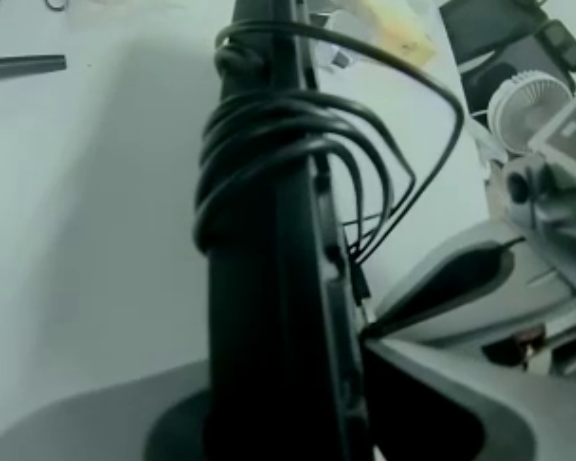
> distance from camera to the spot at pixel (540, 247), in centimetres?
10.0 cm
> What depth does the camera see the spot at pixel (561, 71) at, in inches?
37.0 in
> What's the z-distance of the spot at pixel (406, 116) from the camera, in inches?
11.5 in
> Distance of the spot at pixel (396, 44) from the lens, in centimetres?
28.0 cm
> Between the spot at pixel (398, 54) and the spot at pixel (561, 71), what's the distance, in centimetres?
155.0 cm
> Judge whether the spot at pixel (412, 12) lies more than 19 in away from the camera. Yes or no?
No
